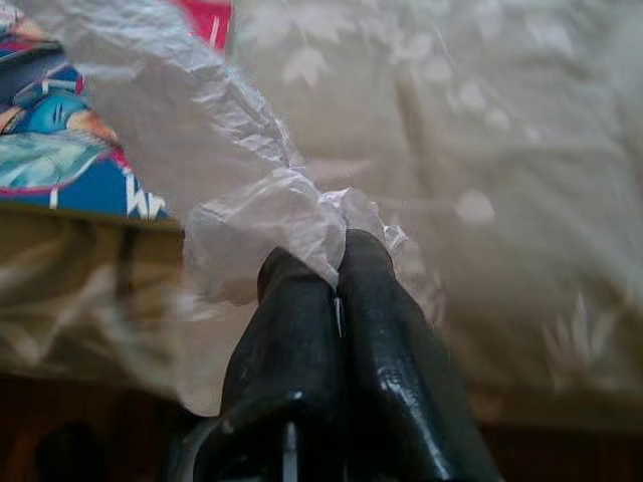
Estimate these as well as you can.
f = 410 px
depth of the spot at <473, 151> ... 248 mm
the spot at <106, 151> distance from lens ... 212 mm
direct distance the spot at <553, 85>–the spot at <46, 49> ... 311 mm
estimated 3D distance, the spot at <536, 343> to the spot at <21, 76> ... 328 mm
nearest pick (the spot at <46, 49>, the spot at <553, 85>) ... The spot at <46, 49>
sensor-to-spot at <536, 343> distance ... 234 mm
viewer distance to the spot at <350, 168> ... 241 mm
